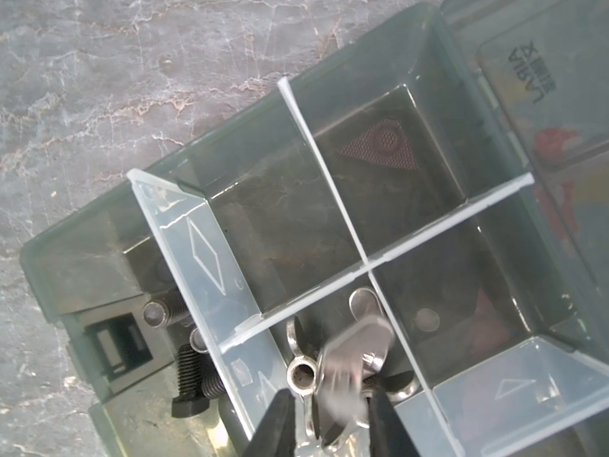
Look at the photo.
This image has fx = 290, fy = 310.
Using the usual image convention with the origin at the top-left corner, which has a greater row index: the divider at [211, 283] or the silver wing nut at [346, 368]?
A) the divider
B) the silver wing nut
B

If the divider at [211, 283] is nudged a bit to the right in the camera view, does the horizontal gap between it and the silver wing nut at [346, 368] shrink?
A) yes
B) no
A

